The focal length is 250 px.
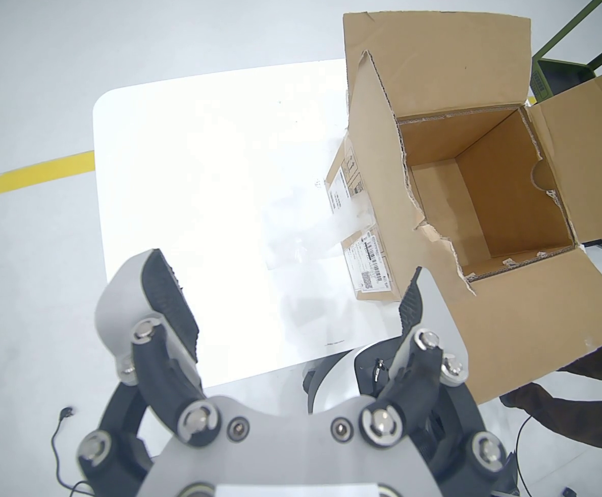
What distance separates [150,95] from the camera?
472mm

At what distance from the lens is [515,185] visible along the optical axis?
41.6cm

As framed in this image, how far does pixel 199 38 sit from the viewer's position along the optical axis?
1208 mm

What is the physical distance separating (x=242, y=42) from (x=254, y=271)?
1.39 metres

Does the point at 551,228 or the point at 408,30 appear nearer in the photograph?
the point at 408,30

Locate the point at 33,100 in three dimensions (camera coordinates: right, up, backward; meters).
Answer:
(-1.285, 0.717, -1.027)

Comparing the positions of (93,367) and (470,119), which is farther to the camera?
(93,367)

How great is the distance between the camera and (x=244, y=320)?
1.358 ft

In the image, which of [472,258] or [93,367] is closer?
[472,258]

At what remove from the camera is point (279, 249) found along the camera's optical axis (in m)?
0.45

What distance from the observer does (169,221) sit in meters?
0.43

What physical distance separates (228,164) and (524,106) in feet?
1.66

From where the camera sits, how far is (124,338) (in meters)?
0.08

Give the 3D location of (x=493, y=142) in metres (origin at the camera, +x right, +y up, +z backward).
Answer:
(0.342, 0.189, -0.432)

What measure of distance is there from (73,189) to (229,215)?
104.0 centimetres

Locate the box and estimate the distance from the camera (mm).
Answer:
(486, 199), 476 mm

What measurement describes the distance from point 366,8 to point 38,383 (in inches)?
98.50

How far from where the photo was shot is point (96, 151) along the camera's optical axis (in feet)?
1.44
